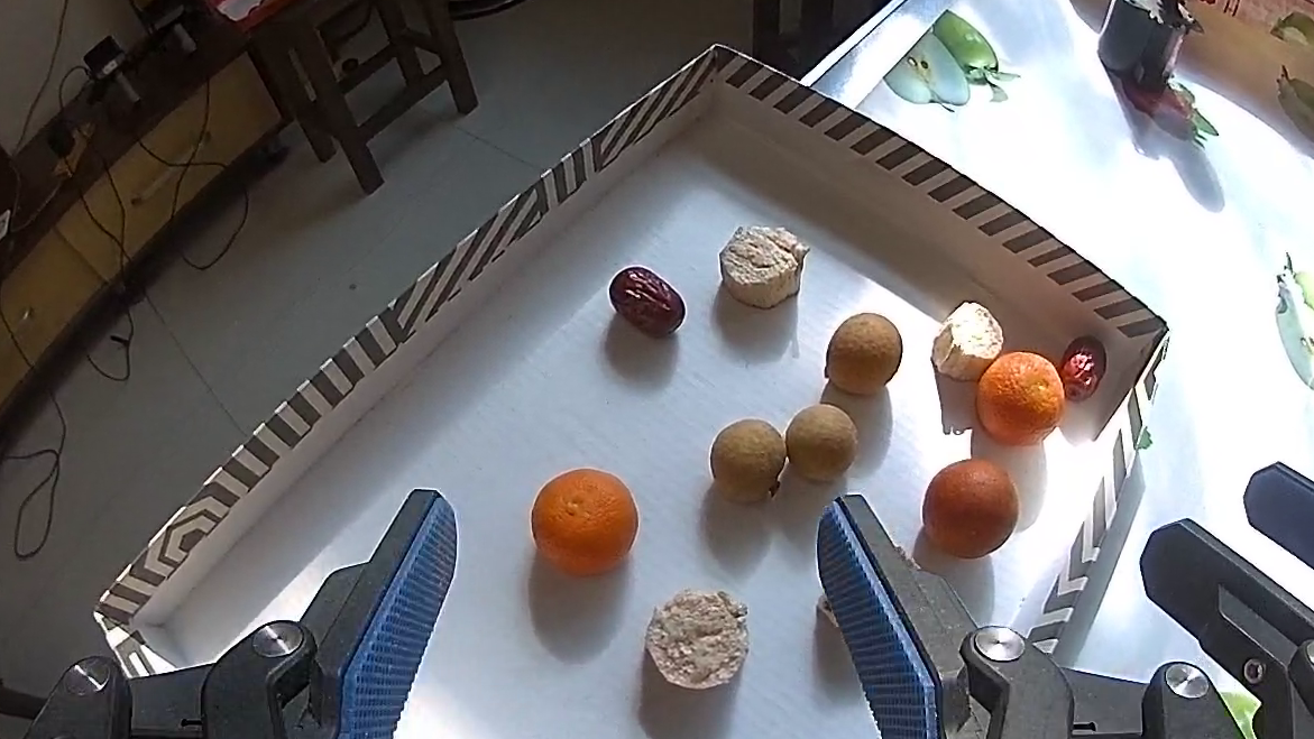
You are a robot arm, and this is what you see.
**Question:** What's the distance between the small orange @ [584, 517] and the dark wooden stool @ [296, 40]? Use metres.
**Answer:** Straight line: 1.223 m.

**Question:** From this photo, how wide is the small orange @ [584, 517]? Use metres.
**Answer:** Around 0.031 m across.

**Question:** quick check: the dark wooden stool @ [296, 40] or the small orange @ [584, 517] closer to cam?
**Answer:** I'd say the small orange.

